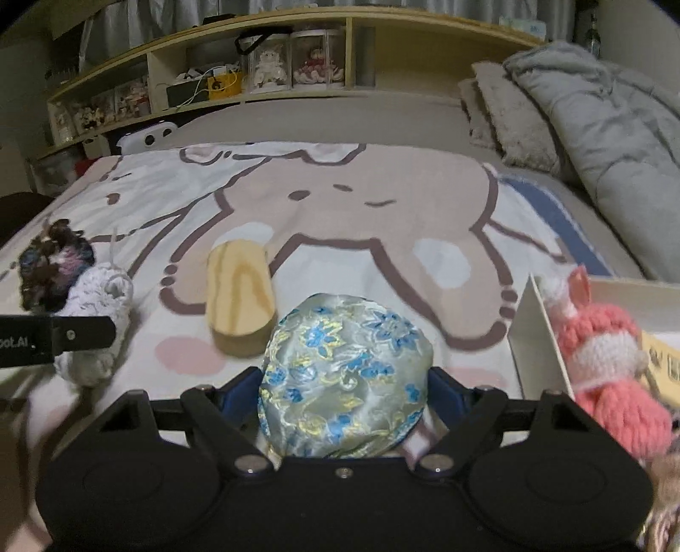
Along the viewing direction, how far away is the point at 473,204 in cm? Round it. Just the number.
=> 30
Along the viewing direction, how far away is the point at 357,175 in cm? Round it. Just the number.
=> 36
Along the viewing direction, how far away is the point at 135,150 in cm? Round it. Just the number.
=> 75
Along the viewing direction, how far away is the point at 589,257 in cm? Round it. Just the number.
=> 25
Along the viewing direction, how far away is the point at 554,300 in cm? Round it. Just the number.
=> 14
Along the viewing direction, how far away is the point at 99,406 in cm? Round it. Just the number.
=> 13
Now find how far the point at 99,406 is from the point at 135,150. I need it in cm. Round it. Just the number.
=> 96
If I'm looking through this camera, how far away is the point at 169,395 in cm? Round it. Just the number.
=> 15
